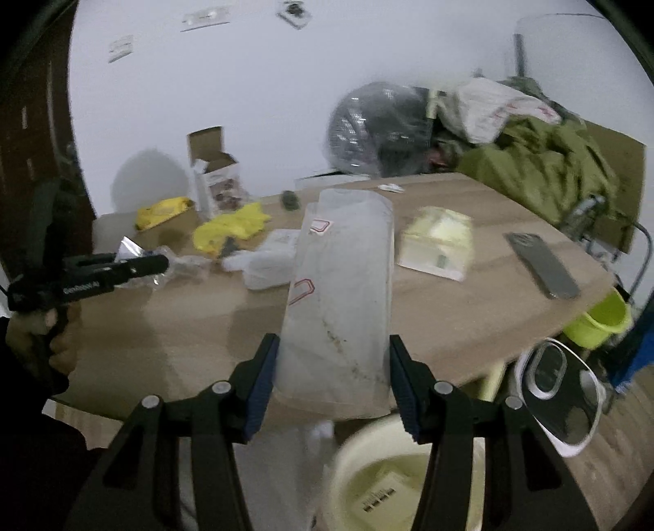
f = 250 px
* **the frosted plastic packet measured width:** 2in
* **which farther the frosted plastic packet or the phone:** The phone
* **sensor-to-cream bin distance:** 10in
